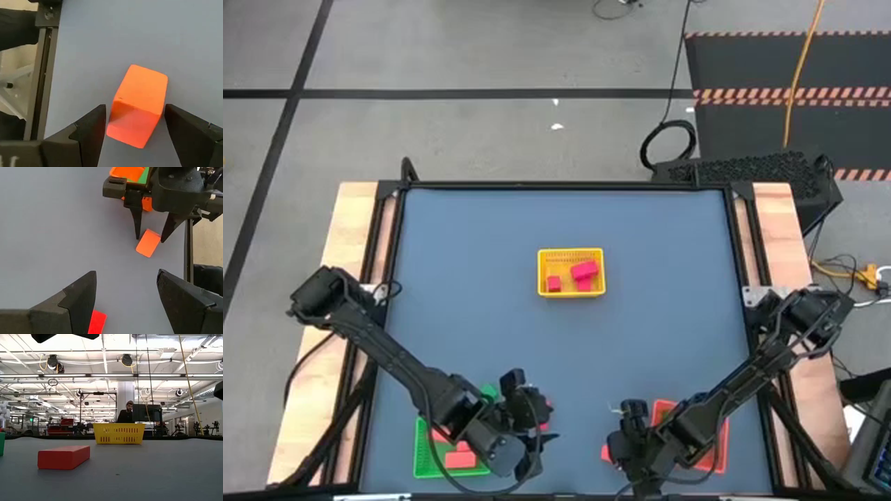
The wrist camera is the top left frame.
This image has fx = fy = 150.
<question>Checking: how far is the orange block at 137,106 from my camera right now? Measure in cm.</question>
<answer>Looks like 8.8 cm.</answer>
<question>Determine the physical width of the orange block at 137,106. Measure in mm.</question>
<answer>Something like 29 mm.</answer>
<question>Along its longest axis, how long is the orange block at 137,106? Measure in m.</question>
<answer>I'd say 0.056 m.</answer>
